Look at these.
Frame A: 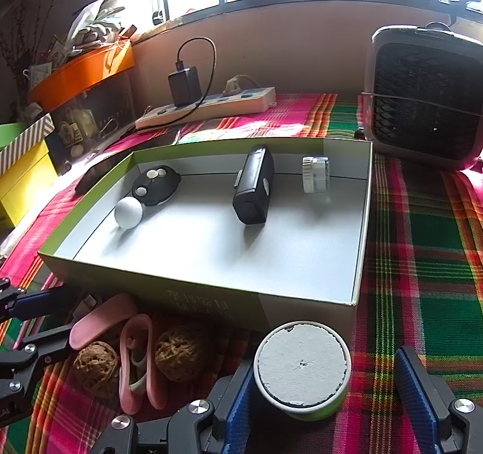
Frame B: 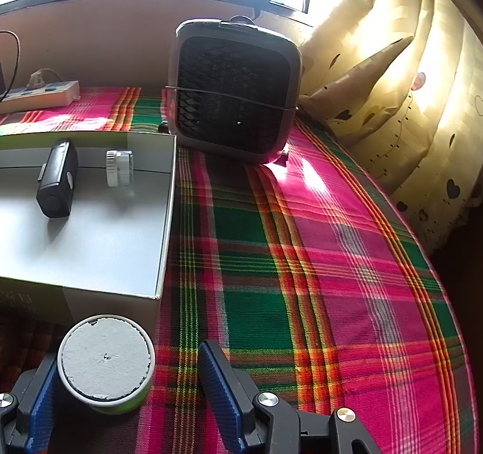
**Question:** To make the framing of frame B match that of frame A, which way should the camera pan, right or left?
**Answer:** left

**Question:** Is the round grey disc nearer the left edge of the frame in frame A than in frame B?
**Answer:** no

